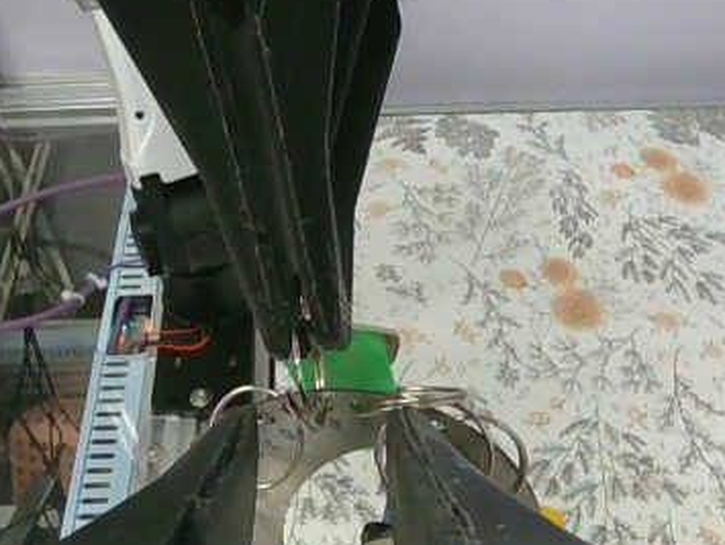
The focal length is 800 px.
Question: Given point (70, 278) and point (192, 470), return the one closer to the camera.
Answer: point (192, 470)

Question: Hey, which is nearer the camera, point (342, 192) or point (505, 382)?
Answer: point (342, 192)

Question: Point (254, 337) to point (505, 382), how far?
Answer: 18.5 cm

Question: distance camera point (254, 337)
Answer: 58.8 cm

